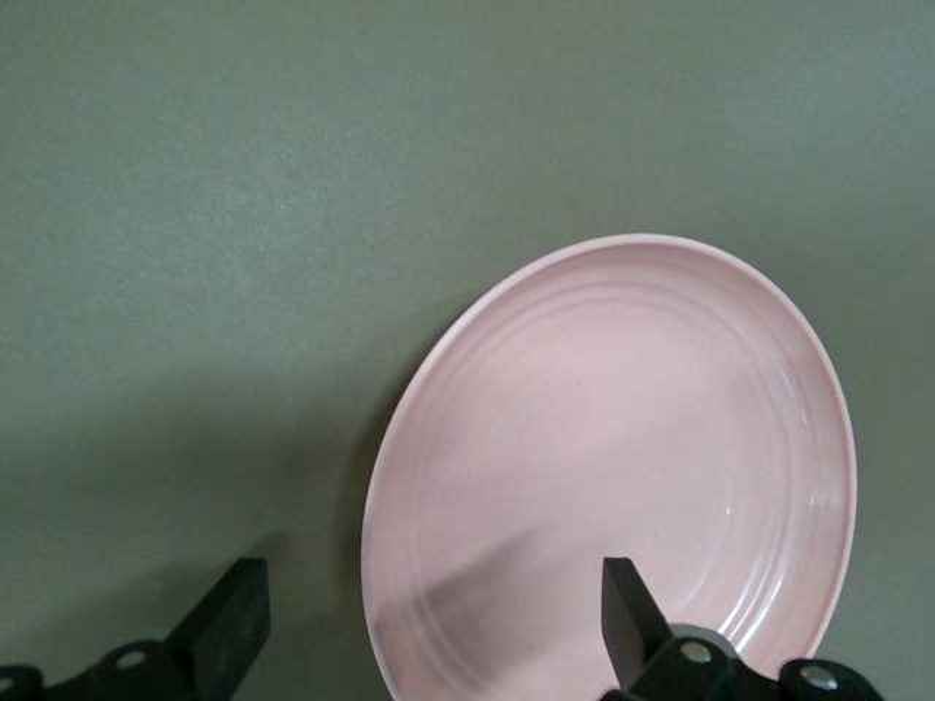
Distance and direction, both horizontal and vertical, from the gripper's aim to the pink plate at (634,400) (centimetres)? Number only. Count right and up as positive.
(7.3, 4.1)
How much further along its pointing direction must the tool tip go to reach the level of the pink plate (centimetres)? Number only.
5.6
